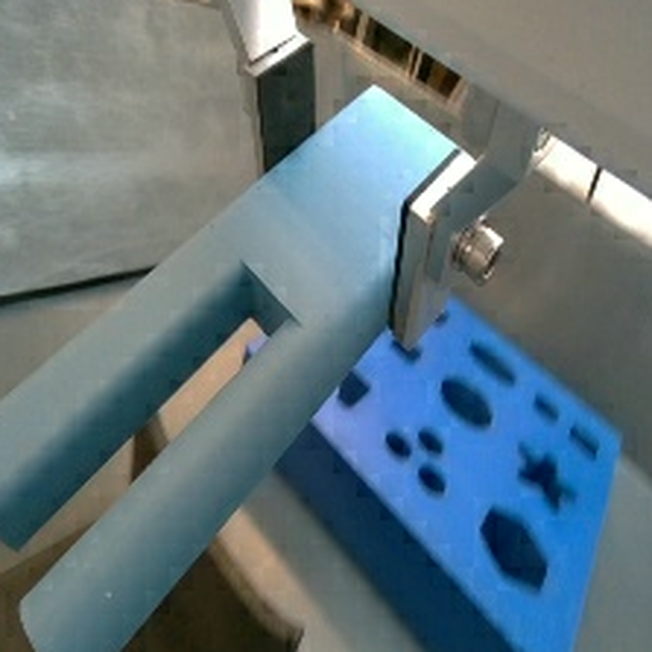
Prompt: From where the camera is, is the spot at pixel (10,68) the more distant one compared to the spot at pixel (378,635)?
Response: yes

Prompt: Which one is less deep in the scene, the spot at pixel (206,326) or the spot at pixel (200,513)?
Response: the spot at pixel (200,513)

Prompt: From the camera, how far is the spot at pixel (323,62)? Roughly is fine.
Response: 61 centimeters

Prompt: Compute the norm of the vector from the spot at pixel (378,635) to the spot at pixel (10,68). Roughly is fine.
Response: 41 centimeters

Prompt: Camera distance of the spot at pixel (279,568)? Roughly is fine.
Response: 27 centimeters

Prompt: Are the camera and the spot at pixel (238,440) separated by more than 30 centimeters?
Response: no

